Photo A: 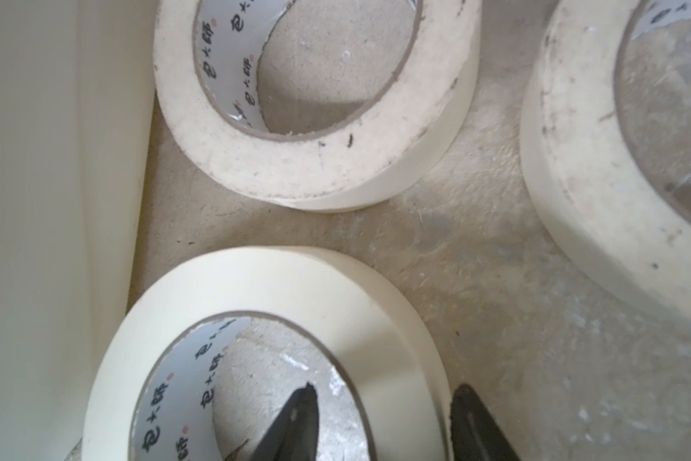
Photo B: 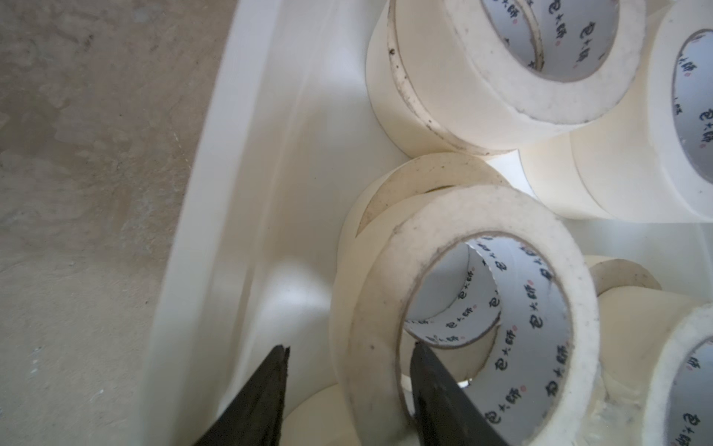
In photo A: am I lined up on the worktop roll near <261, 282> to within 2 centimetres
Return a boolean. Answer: False
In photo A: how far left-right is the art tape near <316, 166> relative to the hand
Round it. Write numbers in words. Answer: Two centimetres left.
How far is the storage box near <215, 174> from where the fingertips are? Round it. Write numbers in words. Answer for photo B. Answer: Eight centimetres.
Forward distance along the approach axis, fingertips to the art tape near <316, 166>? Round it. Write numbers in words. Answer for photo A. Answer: Four centimetres.
